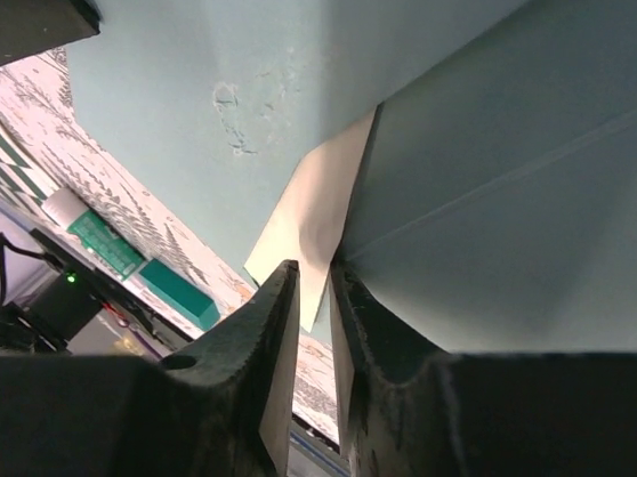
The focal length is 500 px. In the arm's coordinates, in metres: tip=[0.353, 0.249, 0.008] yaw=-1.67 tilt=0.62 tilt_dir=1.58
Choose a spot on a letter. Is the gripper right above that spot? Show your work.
Letter: pixel (313, 226)
Spot straight below the gripper: (316, 267)
Gap right in the picture: about -0.003 m
Gap up in the picture: about 0.018 m
Picture right, in the arm's axes = (cos(yaw), sin(yaw)) = (cos(-1.67), sin(-1.67)) = (-0.099, -0.995)
Picture up, in the arm's axes = (-sin(yaw), cos(yaw)) = (0.995, -0.099)
Move = gap right * picture right + gap up * picture up = -0.003 * (-0.099, -0.995) + 0.018 * (0.995, -0.099) = (0.018, 0.001) m
Target = tip + move = (0.353, 0.249) + (0.018, 0.001) = (0.371, 0.250) m
Distance to move = sqrt(0.018^2 + 0.001^2) = 0.018 m
Lined up (within 0.02 m)? 0.018 < 0.02, so yes
